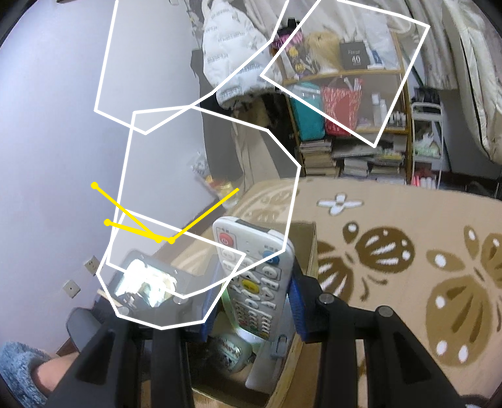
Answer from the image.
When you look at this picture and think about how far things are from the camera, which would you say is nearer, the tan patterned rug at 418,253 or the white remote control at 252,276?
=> Depth-wise, of the tan patterned rug at 418,253 and the white remote control at 252,276, the nearer is the white remote control.
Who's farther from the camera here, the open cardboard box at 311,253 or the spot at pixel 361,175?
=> When the open cardboard box at 311,253 and the spot at pixel 361,175 are compared by camera distance, the farther is the spot at pixel 361,175.
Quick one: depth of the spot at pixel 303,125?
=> The estimated depth of the spot at pixel 303,125 from the camera is 1044 mm.
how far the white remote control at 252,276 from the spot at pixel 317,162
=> The direct distance between the white remote control at 252,276 and the spot at pixel 317,162 works out to 1162 mm.
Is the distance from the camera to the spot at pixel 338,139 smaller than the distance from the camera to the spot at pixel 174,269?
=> No
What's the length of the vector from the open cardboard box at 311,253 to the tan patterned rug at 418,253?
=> The tan patterned rug at 418,253 lies at a distance from the open cardboard box at 311,253 of about 236 mm.
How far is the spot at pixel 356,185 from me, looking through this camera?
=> The range from the camera to the spot at pixel 356,185 is 513 mm.
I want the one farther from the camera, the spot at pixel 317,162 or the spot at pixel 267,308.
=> When the spot at pixel 317,162 and the spot at pixel 267,308 are compared by camera distance, the farther is the spot at pixel 317,162.
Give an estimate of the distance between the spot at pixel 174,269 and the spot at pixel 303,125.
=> The distance from the spot at pixel 174,269 to the spot at pixel 303,125 is 1075 mm.
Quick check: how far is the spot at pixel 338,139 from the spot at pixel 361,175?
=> The 3D distance between the spot at pixel 338,139 and the spot at pixel 361,175 comes to 259 mm.
